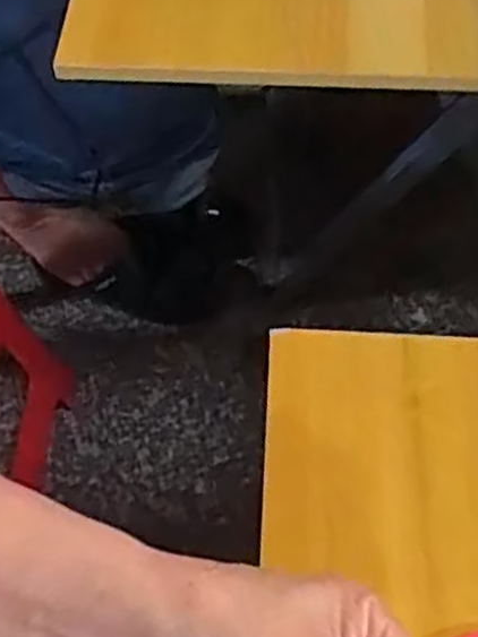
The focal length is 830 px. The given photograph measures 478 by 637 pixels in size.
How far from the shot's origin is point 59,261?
3.318 ft

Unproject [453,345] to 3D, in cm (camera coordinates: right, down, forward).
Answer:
(11.2, 1.3, 44.2)

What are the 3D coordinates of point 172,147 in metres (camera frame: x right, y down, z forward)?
(-0.056, -0.144, 0.679)

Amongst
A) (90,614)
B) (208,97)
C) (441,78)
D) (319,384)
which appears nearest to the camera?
(90,614)

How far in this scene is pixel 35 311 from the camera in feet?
3.414

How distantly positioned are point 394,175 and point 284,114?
16.4cm

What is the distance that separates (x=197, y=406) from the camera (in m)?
0.967

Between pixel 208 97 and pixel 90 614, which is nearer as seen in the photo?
pixel 90 614

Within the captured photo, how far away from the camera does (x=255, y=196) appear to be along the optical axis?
981 mm

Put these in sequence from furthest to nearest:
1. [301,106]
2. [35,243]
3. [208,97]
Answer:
[35,243] → [301,106] → [208,97]

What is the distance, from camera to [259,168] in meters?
0.960

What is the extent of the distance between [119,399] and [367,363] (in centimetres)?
57.5

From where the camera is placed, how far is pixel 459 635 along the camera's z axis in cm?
37.8

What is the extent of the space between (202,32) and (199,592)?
338mm

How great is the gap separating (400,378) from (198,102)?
306mm

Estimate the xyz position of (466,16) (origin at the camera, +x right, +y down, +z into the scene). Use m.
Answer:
(0.141, -0.188, 0.507)

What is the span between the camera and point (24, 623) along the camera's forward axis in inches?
12.08

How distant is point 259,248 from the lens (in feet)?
3.309

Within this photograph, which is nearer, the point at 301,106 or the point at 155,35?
the point at 155,35

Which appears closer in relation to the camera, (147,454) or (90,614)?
(90,614)

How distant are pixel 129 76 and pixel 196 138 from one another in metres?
0.182

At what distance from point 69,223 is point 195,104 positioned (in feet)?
1.257

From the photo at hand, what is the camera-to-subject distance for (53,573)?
30.4cm
